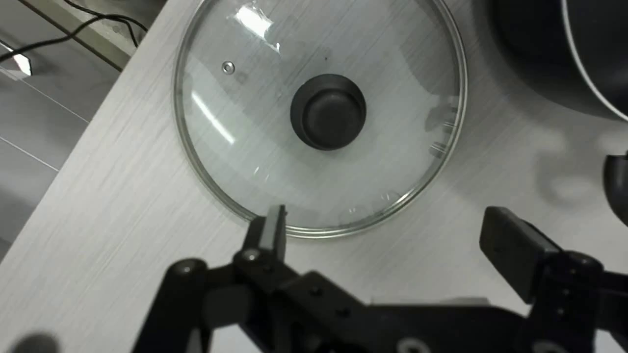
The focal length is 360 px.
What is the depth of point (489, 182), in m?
0.351
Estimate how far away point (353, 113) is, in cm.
25.8
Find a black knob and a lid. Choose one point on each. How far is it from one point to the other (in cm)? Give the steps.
Black knob: pixel (327, 109), depth ≈ 25.5 cm
Lid: pixel (321, 82), depth ≈ 26.3 cm
Offset across the image ≈ 2.2 cm
Depth offset = 26.3 − 25.5 = 0.8 cm
Total distance = √(offset across the image² + depth offset²) = √(2.2² + 0.8²) = 2.3 cm
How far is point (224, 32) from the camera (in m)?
0.283
